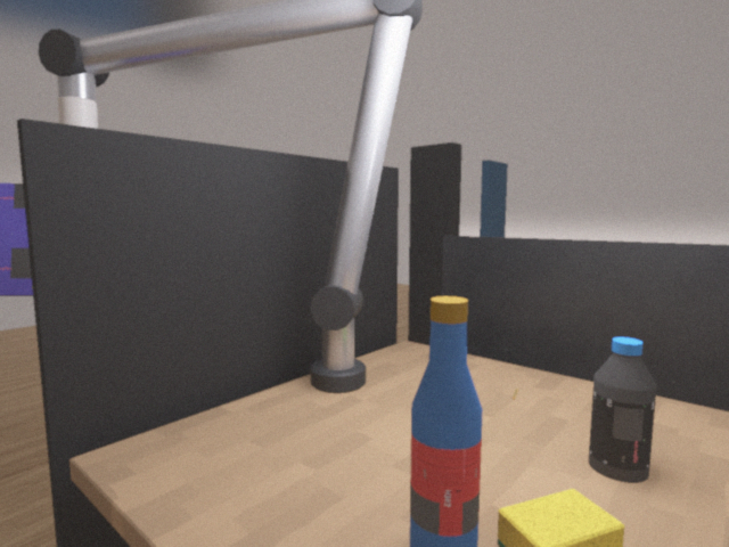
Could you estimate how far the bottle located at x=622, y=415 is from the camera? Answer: ~508 millimetres
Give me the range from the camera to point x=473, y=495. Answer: ~374 millimetres
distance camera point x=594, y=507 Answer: ~414 millimetres
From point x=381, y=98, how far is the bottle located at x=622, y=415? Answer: ~549 millimetres
